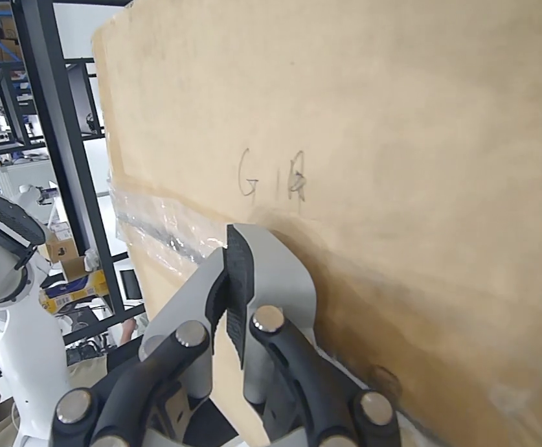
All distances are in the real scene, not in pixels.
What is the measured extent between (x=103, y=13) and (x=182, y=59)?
262.7cm

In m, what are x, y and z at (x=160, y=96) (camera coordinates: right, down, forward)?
(-0.051, -0.058, 0.142)

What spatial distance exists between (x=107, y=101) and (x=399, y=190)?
0.641ft

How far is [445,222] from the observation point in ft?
0.230

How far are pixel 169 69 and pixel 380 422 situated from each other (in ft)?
0.461

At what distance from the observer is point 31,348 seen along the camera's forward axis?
0.377 metres

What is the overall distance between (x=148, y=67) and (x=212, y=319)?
119 millimetres

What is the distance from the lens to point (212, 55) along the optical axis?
107 millimetres

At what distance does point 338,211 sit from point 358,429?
2.06 inches

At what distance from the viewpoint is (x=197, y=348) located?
0.256ft

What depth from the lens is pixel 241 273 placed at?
10.0 cm

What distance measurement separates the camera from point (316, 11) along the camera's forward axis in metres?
0.078

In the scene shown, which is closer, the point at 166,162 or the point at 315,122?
the point at 315,122

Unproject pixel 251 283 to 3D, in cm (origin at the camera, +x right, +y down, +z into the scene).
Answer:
(-0.6, 1.8, 9.1)

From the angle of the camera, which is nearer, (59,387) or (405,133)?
(405,133)

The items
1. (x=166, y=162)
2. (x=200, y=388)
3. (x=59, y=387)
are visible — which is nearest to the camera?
(x=200, y=388)

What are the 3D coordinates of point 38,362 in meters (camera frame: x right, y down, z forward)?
(-0.309, 0.188, 0.384)

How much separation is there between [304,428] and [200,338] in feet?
0.105

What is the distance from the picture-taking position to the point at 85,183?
579mm

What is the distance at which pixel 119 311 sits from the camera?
0.705 meters

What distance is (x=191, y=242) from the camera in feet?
0.537

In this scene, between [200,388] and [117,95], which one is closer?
[200,388]

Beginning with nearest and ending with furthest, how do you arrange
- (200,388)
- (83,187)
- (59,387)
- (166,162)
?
(200,388) → (166,162) → (59,387) → (83,187)
